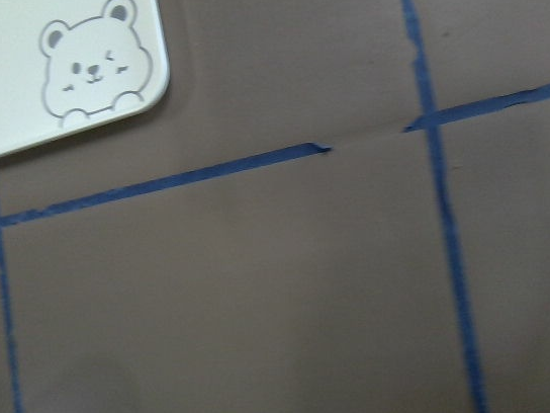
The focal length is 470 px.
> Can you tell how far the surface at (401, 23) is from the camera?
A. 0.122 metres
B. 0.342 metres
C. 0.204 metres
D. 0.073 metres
B. 0.342 metres
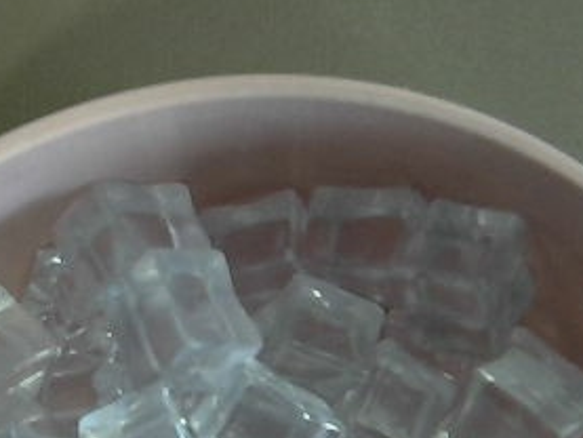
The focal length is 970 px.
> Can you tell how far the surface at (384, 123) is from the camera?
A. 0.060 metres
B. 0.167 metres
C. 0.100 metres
B. 0.167 metres
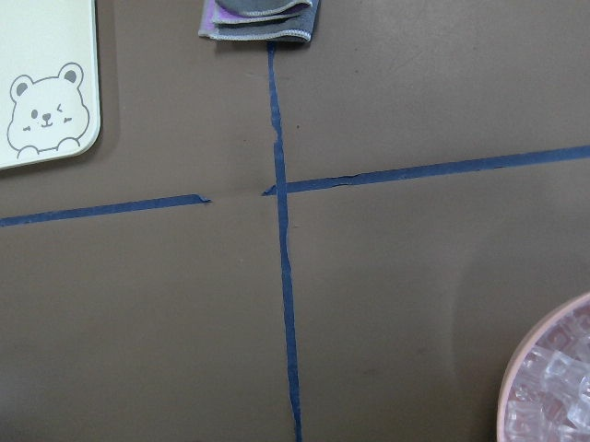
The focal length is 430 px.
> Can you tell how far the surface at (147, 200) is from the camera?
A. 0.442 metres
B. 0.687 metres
A. 0.442 metres
